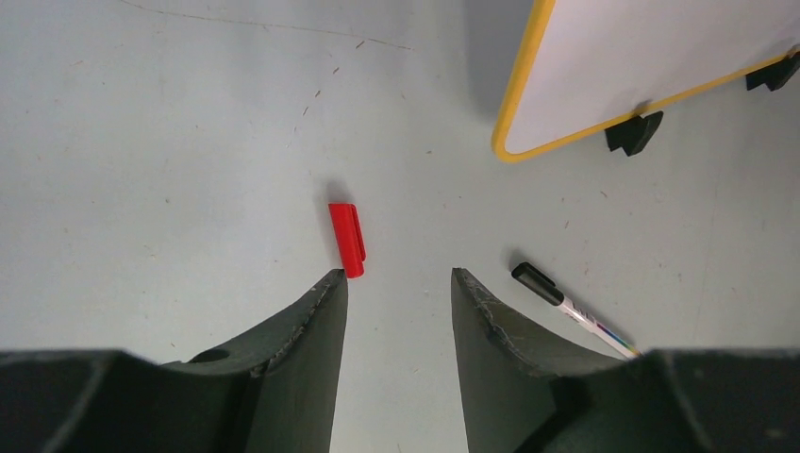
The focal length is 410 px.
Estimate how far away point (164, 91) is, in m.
0.185
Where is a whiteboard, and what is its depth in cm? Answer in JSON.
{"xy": [615, 56], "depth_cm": 19.3}
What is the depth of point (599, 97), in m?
0.217
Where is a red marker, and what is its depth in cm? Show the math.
Pixel: (342, 209)
Edge pixels: (341, 203), (358, 276)
Span in pixels = sqrt((358 - 341)**2 + (276 - 203)**2) = 75 px
Real span ~ 4.1 cm
Depth = focal length * real span / span in pixels = 410 * 4.1 / 75 = 22.4 cm
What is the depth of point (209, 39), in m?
0.189
